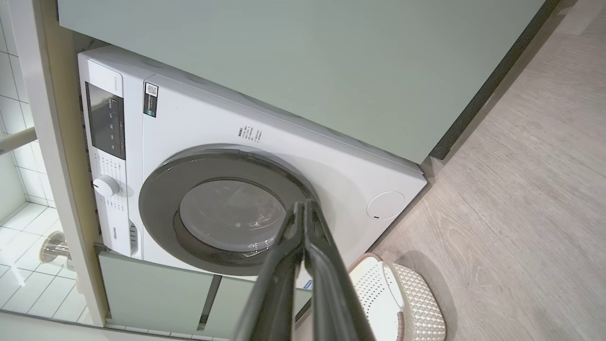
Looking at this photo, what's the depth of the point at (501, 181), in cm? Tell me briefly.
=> From where the picture was taken, the point at (501, 181) is about 48.1 cm away.
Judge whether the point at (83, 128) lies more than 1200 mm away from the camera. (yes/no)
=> No.
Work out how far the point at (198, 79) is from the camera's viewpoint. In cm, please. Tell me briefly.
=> The camera is separated from the point at (198, 79) by 47.7 cm.
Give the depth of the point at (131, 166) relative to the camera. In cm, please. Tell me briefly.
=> Relative to the camera, the point at (131, 166) sits at a depth of 54.7 cm.
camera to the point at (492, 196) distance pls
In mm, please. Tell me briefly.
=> From where the picture was taken, the point at (492, 196) is about 488 mm away.
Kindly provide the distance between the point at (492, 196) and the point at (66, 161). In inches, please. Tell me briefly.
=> The real-world distance between the point at (492, 196) and the point at (66, 161) is approximately 37.7 in.
